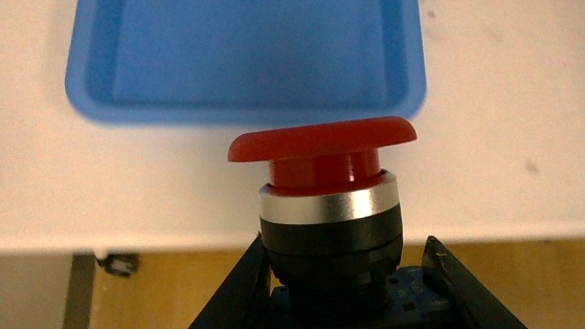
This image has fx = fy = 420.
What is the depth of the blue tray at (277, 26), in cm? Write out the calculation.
Real span ~ 25.9 cm
Edges: (77, 7), (417, 7)
Apparent span = 417 - 77 = 340 px
Depth = focal length * real span / apparent span = 420 * 25.9 / 340 = 32.0 cm
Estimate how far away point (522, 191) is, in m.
0.330
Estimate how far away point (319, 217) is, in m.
0.076
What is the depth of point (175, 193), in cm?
30.9
